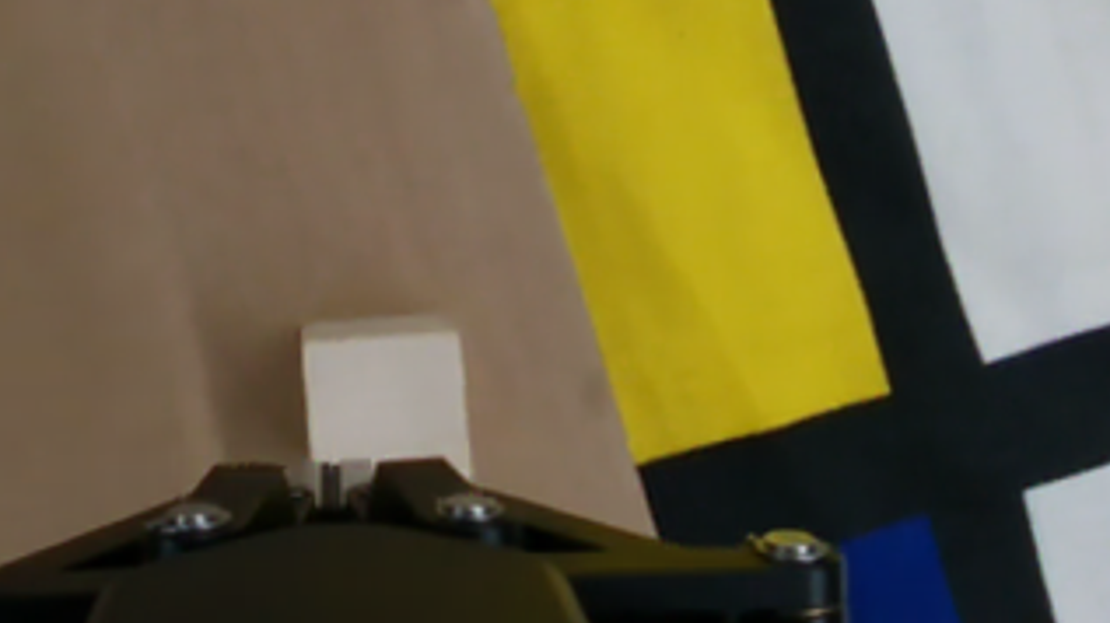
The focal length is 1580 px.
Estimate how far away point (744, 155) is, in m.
0.335
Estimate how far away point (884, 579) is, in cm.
33.3
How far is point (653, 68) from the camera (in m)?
0.335
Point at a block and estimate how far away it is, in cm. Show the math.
Location: (379, 397)
Opposite edges: (306, 395), (463, 395)
Size in pixels = 463 - 306 = 157 px
True size: about 3.0 cm
Distance from the camera = focal length * true size / size in pixels = 1580 * 3.0 / 157 = 30.2 cm
